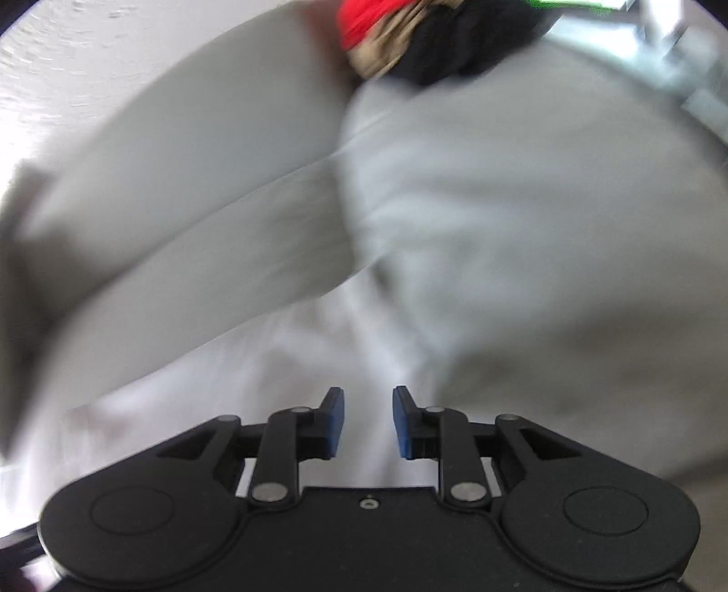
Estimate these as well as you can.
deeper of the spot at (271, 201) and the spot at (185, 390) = spot at (271, 201)
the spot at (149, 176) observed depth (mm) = 431
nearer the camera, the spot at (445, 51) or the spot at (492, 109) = spot at (492, 109)
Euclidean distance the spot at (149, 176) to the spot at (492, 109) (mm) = 507
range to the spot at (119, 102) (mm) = 430
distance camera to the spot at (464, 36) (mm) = 227
